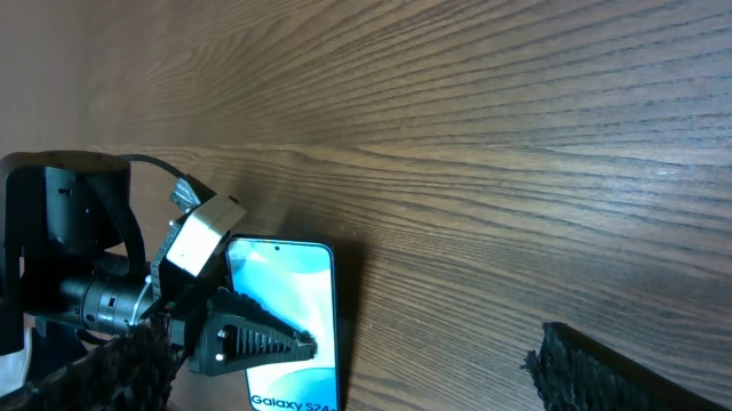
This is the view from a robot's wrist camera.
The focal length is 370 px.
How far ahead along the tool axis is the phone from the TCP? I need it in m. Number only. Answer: 0.140
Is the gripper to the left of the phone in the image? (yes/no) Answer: no
